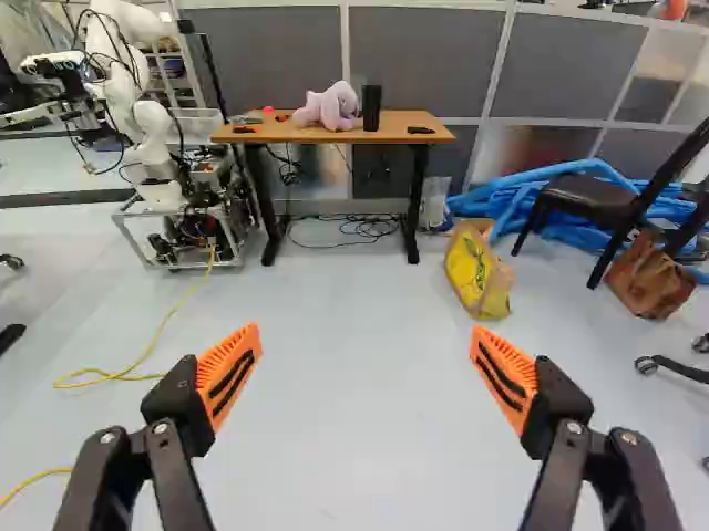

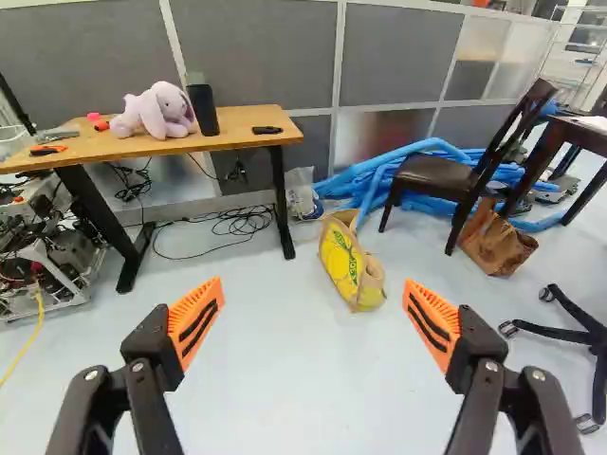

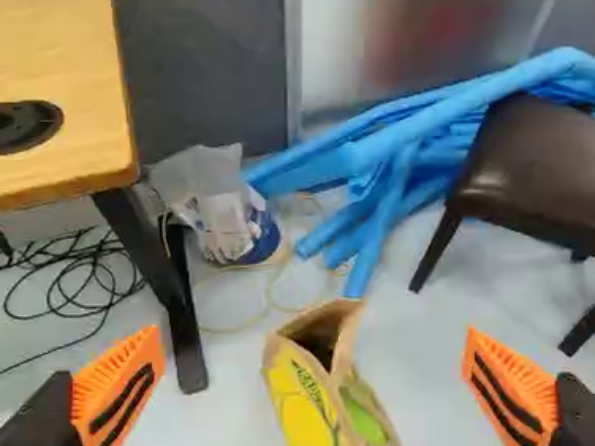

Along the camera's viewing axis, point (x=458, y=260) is 1.2 metres out.
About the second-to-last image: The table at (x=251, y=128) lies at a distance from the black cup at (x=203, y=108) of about 0.2 metres.
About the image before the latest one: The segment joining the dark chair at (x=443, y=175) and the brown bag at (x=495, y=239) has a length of 0.5 metres.
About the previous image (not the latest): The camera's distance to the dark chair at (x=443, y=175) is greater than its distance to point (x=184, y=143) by 0.4 metres.
